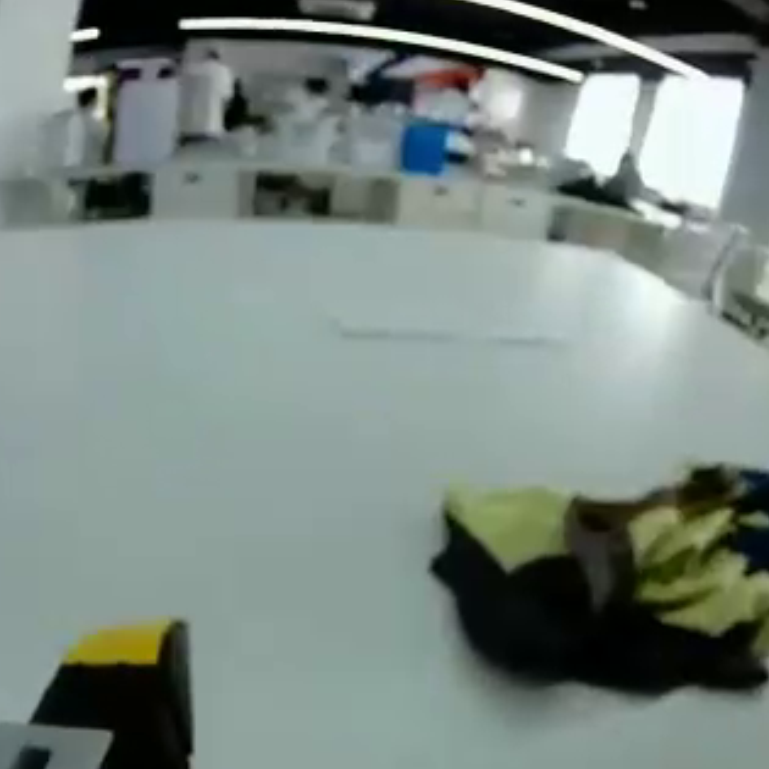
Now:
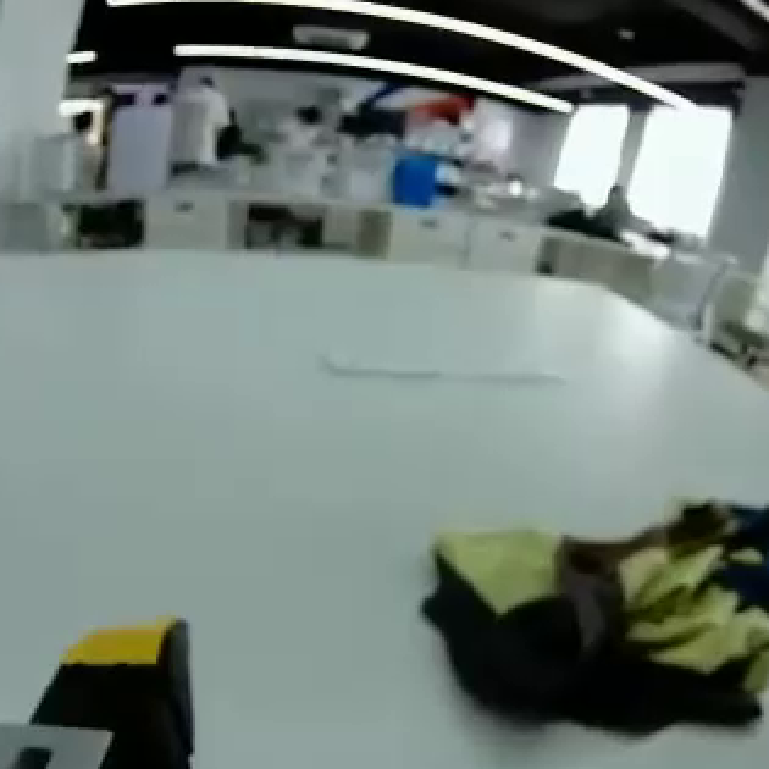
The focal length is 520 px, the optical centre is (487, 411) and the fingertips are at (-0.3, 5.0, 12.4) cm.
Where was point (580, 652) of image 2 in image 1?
[589, 611]
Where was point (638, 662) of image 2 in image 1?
[646, 622]
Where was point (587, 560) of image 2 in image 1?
[596, 519]
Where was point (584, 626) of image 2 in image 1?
[593, 585]
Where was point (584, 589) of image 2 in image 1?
[594, 548]
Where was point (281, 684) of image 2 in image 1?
[288, 647]
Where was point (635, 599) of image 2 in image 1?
[644, 559]
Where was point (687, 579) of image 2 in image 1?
[696, 541]
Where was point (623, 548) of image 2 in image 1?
[633, 507]
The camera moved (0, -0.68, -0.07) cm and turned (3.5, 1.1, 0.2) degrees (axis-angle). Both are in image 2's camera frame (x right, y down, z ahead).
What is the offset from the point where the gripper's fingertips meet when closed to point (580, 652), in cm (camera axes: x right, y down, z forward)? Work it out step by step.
Match in image 1: (589, 611)
Lens distortion: too large to triangulate
Depth by eye: about 22.5 cm
Right of the camera: about 4.4 cm
Down from the camera: about 11.5 cm
Offset = (right, down, depth) - fingertips = (4.4, 11.5, 22.5) - (-0.3, 5.0, 12.4) = (4.7, 6.5, 10.1) cm
Between the fingers? no
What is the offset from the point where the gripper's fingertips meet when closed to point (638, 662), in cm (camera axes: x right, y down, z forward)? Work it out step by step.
Match in image 1: (646, 622)
Lens distortion: too large to triangulate
Depth by eye: about 25.4 cm
Right of the camera: about 8.3 cm
Down from the camera: about 13.9 cm
Offset = (right, down, depth) - fingertips = (8.3, 13.9, 25.4) - (-0.3, 5.0, 12.4) = (8.6, 8.9, 13.0) cm
Between the fingers? no
